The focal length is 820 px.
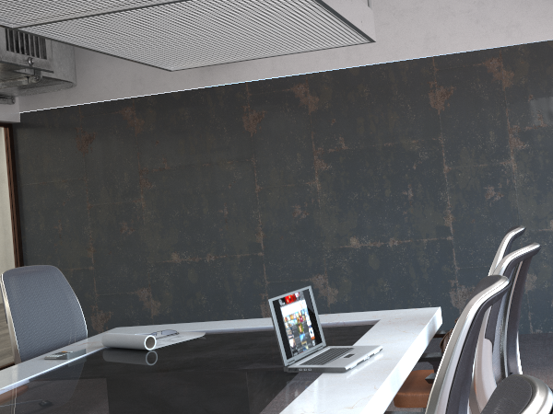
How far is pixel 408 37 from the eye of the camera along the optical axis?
287 inches

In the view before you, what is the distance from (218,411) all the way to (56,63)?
5569mm

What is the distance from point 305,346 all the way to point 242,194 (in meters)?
4.63

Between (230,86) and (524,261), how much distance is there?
5266 millimetres

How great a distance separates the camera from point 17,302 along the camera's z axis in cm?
457

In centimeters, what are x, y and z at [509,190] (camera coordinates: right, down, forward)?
(205, -14, 708)

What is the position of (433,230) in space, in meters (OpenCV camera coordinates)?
(1.42, 0.21, 7.31)

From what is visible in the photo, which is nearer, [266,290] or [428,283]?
[428,283]

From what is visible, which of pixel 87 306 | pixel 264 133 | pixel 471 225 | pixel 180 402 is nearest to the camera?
pixel 180 402

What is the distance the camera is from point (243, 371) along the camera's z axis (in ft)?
10.8

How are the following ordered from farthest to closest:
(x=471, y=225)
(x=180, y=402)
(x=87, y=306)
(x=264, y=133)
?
(x=87, y=306) → (x=264, y=133) → (x=471, y=225) → (x=180, y=402)

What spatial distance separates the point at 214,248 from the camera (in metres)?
7.98

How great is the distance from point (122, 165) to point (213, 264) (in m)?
1.37

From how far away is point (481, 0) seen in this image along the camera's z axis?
708 cm

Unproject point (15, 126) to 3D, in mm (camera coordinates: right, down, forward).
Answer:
(-2685, -839, 8623)

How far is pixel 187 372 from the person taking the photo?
11.1 ft

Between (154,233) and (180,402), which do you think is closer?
(180,402)

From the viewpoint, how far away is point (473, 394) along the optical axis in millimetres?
2688

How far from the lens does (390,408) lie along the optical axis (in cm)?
525

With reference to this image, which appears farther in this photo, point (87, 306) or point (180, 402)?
point (87, 306)

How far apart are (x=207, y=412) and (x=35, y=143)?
640 cm

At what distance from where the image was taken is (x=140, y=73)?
8.16 meters

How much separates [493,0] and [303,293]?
182 inches
